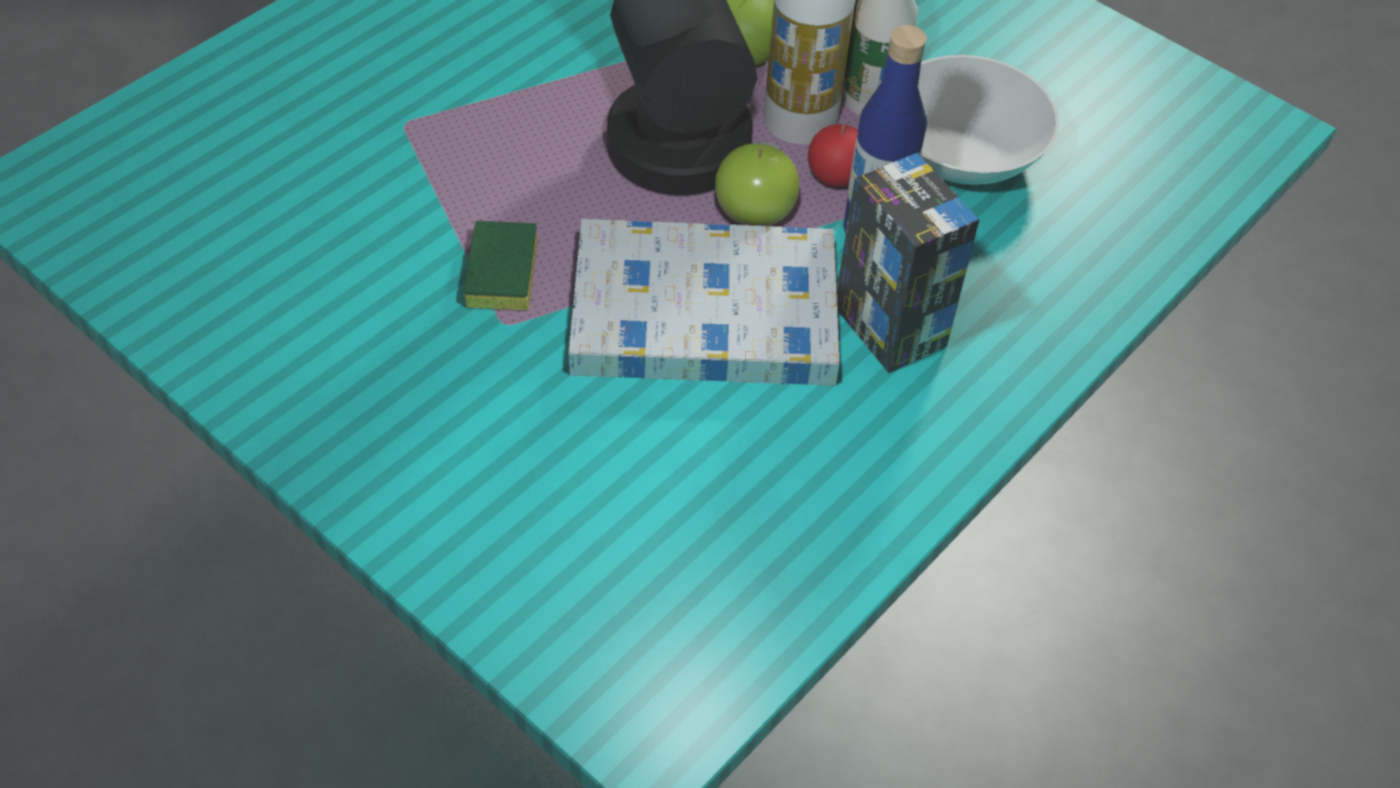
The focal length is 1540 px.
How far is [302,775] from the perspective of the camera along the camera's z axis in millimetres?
2036

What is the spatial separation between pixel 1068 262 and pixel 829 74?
29.0cm

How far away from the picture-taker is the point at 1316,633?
2.221 m

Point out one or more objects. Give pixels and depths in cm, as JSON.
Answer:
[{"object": "book", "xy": [705, 303], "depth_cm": 137.0}, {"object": "box", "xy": [904, 261], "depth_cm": 126.3}]

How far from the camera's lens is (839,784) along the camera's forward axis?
80.90 inches

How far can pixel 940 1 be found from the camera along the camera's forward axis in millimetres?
1691

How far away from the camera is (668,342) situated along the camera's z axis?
52.79 inches

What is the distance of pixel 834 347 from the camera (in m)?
1.344

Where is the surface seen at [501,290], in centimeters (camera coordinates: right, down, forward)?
(-17.8, -9.3, 137.9)

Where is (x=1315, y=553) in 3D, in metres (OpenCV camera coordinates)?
(0.922, 0.239, 2.305)

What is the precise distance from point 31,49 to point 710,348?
2.089m

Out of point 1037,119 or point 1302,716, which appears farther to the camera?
point 1302,716

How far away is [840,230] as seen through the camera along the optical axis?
1.474 m

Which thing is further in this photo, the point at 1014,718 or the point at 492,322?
the point at 1014,718

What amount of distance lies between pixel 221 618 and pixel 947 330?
1.262m

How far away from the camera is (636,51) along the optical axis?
139.6cm

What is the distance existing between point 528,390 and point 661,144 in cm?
29.7

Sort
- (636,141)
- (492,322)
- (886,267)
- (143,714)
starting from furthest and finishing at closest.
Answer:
(143,714), (636,141), (492,322), (886,267)
